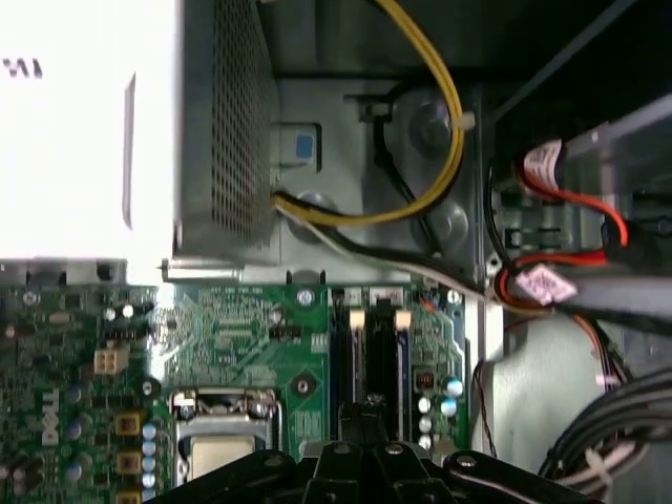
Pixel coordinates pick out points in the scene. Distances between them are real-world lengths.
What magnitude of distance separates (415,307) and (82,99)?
0.559 ft

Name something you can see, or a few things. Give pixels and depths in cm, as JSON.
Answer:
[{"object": "dark stick", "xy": [358, 362], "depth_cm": 19.9}]

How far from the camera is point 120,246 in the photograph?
6.2 cm

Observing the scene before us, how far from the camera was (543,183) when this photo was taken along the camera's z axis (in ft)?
0.503

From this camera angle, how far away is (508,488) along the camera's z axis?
93 mm

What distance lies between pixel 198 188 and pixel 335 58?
0.501 feet

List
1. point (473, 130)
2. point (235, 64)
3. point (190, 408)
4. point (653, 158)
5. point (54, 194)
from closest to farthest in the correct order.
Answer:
point (54, 194), point (235, 64), point (653, 158), point (190, 408), point (473, 130)

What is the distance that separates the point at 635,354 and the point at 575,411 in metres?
0.077

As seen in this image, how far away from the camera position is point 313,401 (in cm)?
20.3

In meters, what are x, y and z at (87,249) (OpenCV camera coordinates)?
(-0.037, -0.001, 0.062)

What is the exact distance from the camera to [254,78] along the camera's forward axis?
13.9 cm

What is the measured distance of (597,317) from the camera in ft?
0.468

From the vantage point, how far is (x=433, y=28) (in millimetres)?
169

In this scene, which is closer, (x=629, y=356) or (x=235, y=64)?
(x=235, y=64)

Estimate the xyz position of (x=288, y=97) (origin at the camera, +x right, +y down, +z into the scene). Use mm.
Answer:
(-24, -85, 219)

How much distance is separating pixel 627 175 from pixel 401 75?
0.115 metres

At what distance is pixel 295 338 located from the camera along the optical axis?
0.203 m

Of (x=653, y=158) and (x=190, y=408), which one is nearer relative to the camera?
(x=653, y=158)
